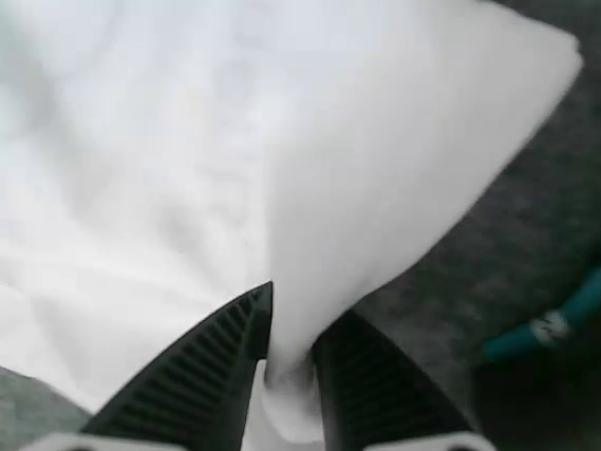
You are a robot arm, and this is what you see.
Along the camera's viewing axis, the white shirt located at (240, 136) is 13.3 cm out.
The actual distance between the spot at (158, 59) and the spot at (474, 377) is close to 14.3 cm.
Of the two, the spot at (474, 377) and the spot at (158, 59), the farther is the spot at (474, 377).
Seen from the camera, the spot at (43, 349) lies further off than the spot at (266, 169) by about 3.0 cm.
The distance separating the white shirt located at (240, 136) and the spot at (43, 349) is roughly 10.1 cm.
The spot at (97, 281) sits 15.6 cm from the camera.
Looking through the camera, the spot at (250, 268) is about 14.7 cm away.
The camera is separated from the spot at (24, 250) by 15.6 cm.
